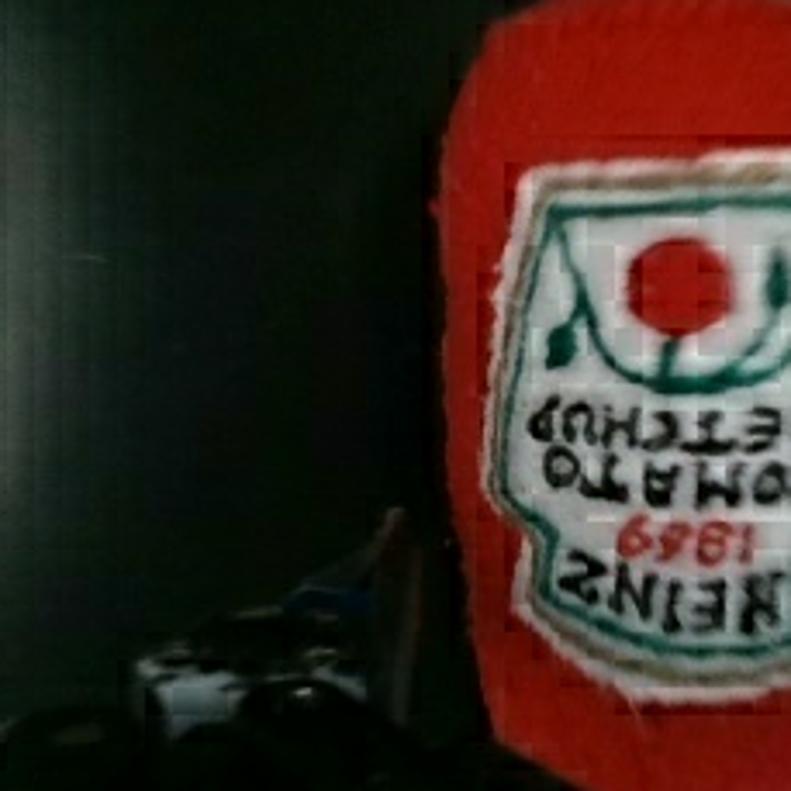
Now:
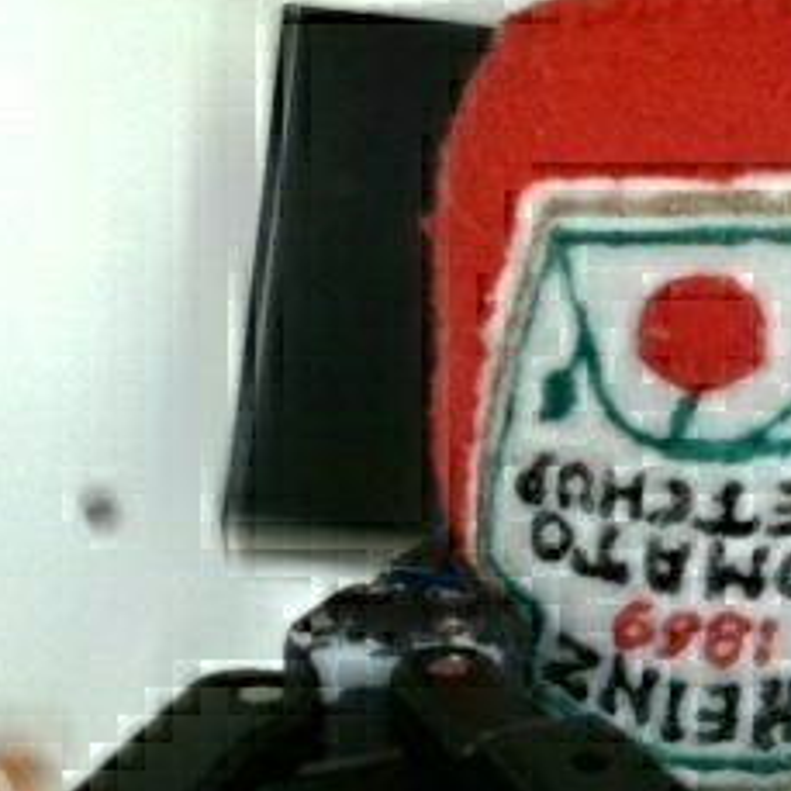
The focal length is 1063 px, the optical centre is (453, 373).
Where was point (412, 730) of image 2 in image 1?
on the gripper
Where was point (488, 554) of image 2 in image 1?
moved
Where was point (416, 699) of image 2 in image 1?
on the gripper
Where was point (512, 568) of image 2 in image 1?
moved
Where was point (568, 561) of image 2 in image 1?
moved
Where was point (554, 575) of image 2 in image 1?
moved
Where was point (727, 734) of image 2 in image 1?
moved
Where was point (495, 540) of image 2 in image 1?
moved
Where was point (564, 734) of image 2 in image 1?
on the gripper
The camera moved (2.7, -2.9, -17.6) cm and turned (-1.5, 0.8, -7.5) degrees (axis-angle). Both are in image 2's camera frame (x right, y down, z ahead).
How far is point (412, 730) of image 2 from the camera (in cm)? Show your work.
In image 1: it moves with the camera, so can't triangulate
Depth ~ 10.2 cm
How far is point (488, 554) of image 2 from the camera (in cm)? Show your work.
In image 1: it moved, so can't triangulate
Depth ~ 13.0 cm
